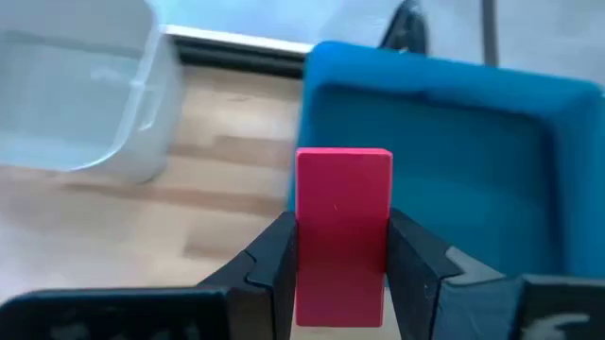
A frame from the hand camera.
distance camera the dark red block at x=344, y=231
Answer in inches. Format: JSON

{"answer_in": 3.7}

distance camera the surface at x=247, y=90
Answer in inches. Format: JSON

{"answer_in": 12.2}

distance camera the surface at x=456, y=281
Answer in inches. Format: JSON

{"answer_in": 2.3}

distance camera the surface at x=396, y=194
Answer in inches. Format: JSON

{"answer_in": 11.4}

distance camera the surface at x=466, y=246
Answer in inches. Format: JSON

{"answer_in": 11.1}

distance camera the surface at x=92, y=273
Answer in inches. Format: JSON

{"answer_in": 9.9}

